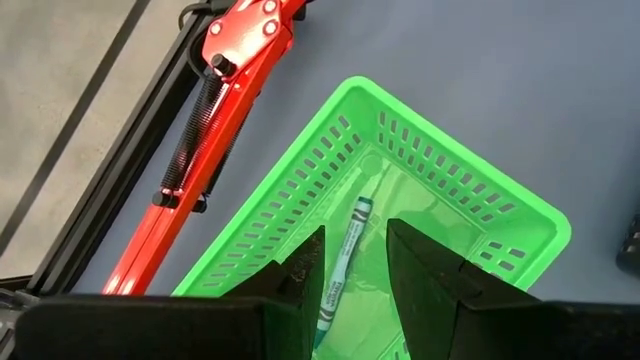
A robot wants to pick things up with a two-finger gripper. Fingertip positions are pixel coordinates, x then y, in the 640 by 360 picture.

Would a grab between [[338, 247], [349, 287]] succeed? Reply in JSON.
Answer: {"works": false, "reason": "slips"}

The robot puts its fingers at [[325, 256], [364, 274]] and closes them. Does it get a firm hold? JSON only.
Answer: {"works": true}

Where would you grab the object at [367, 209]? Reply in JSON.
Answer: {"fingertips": [[325, 252], [366, 267]]}

